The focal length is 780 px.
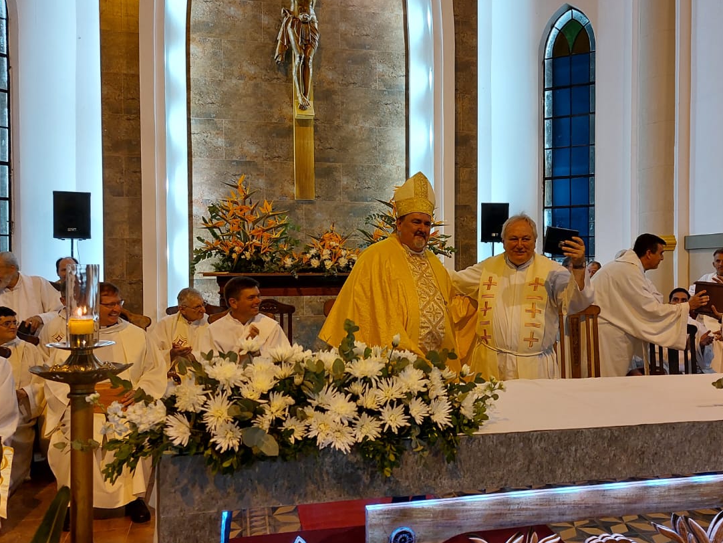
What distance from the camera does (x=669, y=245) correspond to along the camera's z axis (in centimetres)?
946

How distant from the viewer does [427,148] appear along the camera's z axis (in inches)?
476

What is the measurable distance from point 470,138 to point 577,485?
10.2 metres

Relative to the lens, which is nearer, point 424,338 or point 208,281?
point 424,338

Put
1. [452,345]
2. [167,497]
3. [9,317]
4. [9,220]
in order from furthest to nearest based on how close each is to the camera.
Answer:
[9,220]
[9,317]
[452,345]
[167,497]

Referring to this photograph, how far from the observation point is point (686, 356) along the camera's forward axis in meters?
6.10

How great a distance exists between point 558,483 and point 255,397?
0.88 meters

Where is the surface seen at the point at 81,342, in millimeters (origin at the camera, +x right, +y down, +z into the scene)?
(-757, 194, 2183)

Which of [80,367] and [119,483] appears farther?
[119,483]

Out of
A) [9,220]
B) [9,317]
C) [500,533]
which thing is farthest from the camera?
[9,220]

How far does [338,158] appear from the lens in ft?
39.6

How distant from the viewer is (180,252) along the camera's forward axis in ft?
37.5

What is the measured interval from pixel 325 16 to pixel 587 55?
4.01 m

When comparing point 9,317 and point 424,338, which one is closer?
point 424,338

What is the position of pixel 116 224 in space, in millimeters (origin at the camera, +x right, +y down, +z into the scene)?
(-3314, -635, 10951)

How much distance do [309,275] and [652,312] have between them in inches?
157

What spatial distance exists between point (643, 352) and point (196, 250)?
509 centimetres

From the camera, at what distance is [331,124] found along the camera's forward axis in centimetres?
1208

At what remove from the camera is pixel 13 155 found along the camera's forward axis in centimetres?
1065

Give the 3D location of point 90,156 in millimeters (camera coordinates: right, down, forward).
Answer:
(-3710, -1571, 11128)

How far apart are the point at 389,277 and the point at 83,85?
28.1ft

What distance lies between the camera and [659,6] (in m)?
9.68

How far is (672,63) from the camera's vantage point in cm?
962
